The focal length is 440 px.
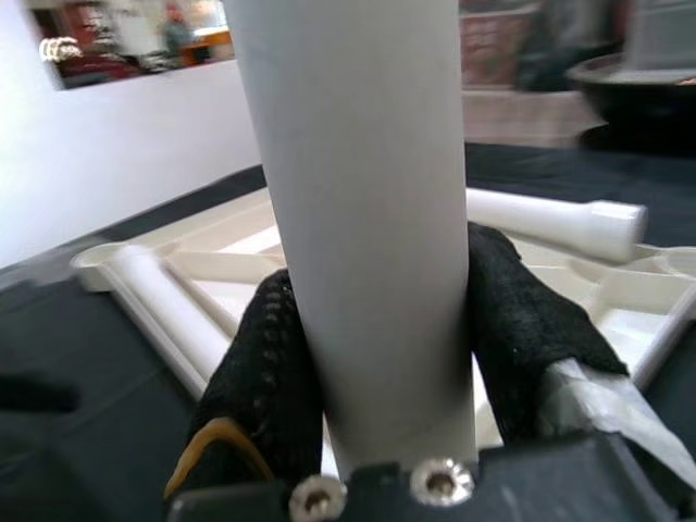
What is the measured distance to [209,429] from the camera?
2.31 inches

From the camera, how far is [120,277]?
0.359 metres

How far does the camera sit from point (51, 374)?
290 millimetres

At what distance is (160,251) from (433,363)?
39.0 centimetres

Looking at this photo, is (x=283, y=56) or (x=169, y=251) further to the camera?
(x=169, y=251)

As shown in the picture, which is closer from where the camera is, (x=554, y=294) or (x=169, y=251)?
(x=554, y=294)

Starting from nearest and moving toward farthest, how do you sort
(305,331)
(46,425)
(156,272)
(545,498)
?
(545,498)
(305,331)
(46,425)
(156,272)

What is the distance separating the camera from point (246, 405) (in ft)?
0.201

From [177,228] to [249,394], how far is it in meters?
0.434

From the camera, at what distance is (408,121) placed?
0.060 m

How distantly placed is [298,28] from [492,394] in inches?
2.46

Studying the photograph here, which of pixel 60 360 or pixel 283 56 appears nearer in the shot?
pixel 283 56

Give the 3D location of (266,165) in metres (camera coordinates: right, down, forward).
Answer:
(-0.012, -0.014, 0.067)

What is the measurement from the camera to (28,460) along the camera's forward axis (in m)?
0.238

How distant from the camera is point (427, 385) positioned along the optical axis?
7.6 cm

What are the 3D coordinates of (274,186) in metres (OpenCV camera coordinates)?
(-0.011, -0.011, 0.068)

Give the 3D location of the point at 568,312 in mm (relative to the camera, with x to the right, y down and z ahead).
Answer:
(32, 8, 64)

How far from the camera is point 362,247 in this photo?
0.064 meters

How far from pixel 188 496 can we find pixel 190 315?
266mm

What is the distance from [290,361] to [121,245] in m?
0.389

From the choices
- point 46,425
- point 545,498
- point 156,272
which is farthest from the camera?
point 156,272

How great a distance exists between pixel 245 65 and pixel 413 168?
28 mm

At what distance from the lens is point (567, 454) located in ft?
0.192
